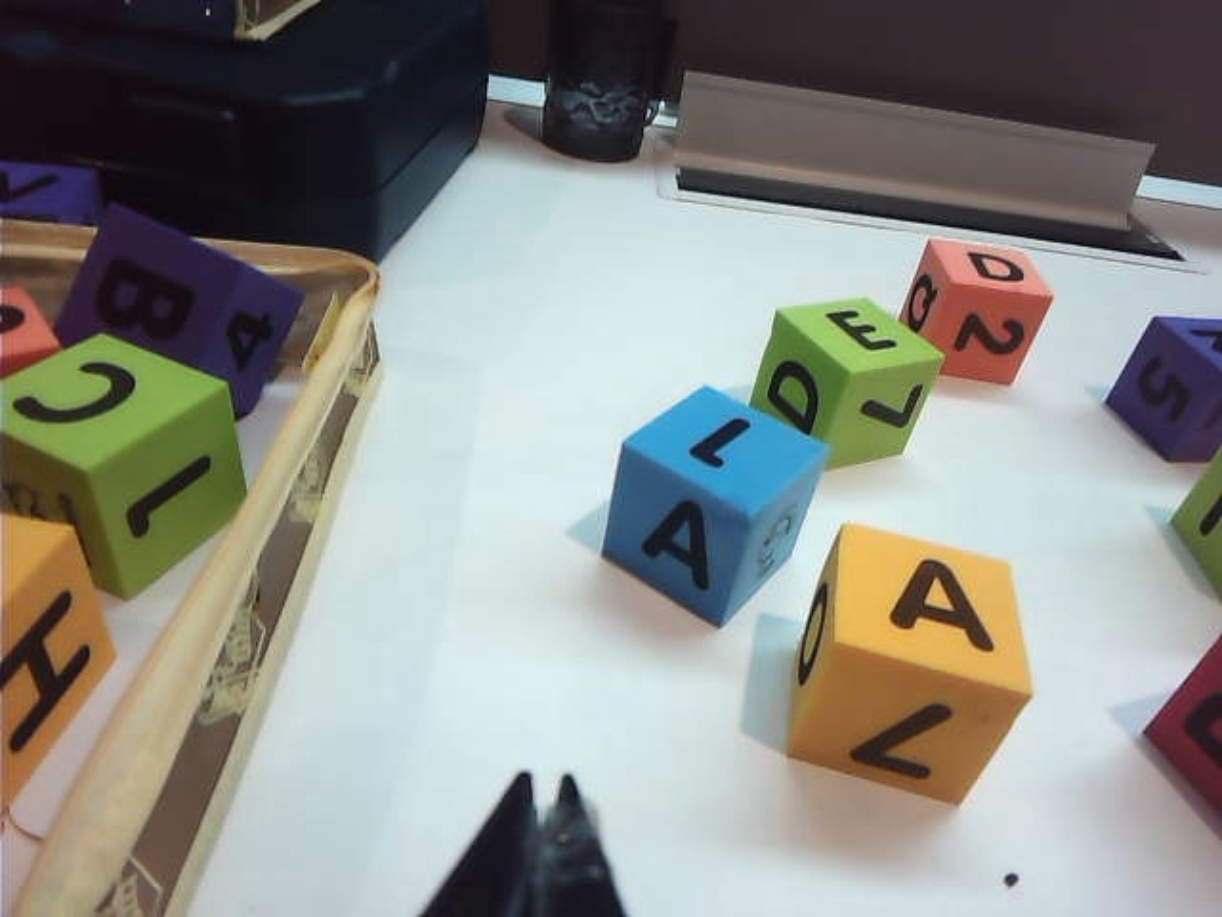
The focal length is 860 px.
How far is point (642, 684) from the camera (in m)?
0.262
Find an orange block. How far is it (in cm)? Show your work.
Pixel: (974, 306)
Edge pixels: (950, 377), (998, 246)
Size in pixels = sqrt((998 - 950)^2 + (377 - 246)^2) = 140 px
Real size ≈ 7.3 cm
Distance = focal length * real size / size in pixels = 860 * 7.3 / 140 = 44.8 cm
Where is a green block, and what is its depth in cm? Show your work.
Pixel: (846, 379)
Edge pixels: (772, 328), (913, 430)
Size in pixels = sqrt((913 - 772)^2 + (430 - 328)^2) = 174 px
Real size ≈ 7.4 cm
Distance = focal length * real size / size in pixels = 860 * 7.4 / 174 = 36.6 cm
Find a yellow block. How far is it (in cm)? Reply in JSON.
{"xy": [907, 658], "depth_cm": 21.8}
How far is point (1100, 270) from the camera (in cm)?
59.6
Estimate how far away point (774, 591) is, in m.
0.302
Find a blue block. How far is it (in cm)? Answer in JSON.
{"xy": [711, 503], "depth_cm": 26.2}
